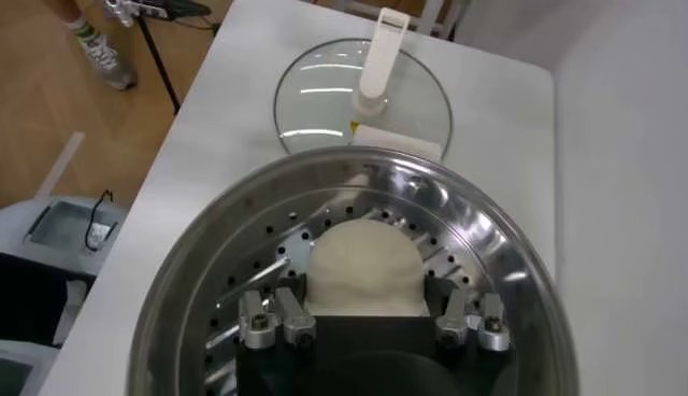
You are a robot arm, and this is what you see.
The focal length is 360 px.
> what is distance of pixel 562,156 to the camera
about 555 millimetres
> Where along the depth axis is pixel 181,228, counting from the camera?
about 468 millimetres
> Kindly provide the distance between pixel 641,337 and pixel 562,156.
about 287 millimetres
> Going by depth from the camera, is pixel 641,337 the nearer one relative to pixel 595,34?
yes
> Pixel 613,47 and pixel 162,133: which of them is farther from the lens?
pixel 162,133
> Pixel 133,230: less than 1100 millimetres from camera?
yes
